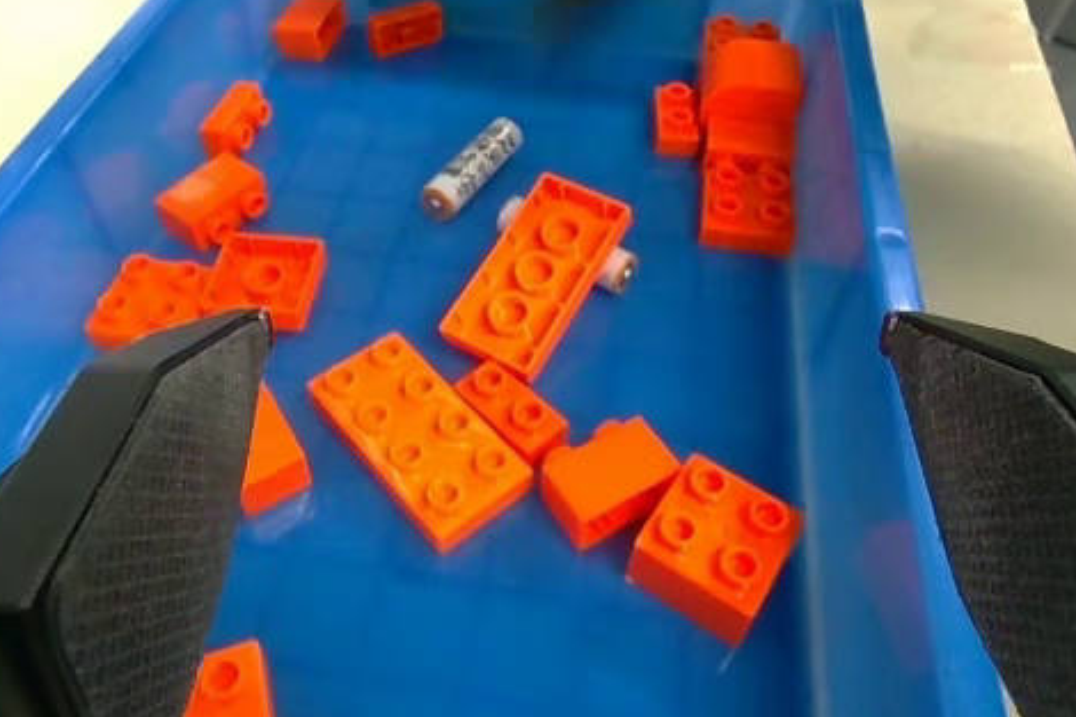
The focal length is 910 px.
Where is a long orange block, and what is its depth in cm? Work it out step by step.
Pixel: (536, 271)
Endpoints: (495, 246), (582, 302)
Size in pixels = sqrt((582 - 495)^2 + (302 - 246)^2) = 103 px
Actual size ≈ 3.2 cm
Depth = focal length * actual size / size in pixels = 910 * 3.2 / 103 = 28.3 cm
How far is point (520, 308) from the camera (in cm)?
26.1
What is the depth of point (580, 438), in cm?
24.5
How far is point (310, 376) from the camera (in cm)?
25.9
